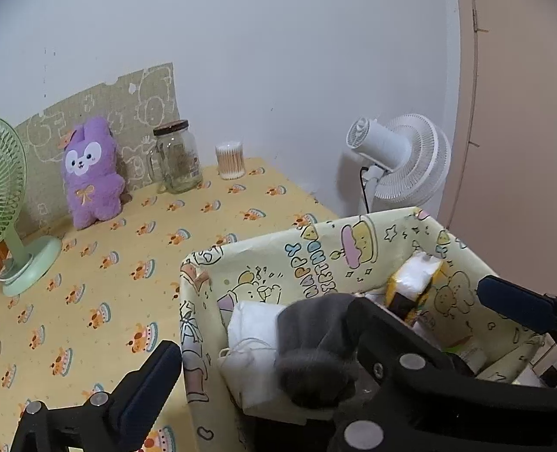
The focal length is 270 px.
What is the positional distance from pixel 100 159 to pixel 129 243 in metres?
0.21

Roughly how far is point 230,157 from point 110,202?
260mm

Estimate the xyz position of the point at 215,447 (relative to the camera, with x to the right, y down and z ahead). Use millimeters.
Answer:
(-25, 81, 73)

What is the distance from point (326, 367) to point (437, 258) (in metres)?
0.13

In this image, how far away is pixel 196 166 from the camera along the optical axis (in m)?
0.52

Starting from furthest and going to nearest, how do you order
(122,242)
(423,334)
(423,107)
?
(423,107) > (122,242) > (423,334)

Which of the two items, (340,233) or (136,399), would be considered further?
(340,233)

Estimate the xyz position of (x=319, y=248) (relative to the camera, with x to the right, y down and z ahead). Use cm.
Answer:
(3.0, 1.6, 19.2)

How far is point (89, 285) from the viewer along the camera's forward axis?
302 mm

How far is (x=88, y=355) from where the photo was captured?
20.7cm

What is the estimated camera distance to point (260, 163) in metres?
0.62

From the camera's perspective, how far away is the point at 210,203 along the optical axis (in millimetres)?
456

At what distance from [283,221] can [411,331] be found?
0.32 metres

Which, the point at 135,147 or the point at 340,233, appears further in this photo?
the point at 135,147

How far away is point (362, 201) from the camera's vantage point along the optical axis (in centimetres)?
72.5

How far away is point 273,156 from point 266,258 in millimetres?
565

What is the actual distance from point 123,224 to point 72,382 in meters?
0.32

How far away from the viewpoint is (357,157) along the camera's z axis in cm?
82.7

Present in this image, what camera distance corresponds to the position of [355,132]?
0.64 metres

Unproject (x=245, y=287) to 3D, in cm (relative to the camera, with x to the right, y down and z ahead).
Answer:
(-2.4, 4.4, 18.8)

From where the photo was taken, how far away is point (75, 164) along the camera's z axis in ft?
1.36

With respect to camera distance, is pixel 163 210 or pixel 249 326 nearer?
pixel 249 326

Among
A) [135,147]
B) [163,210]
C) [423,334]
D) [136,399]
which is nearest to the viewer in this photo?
[136,399]
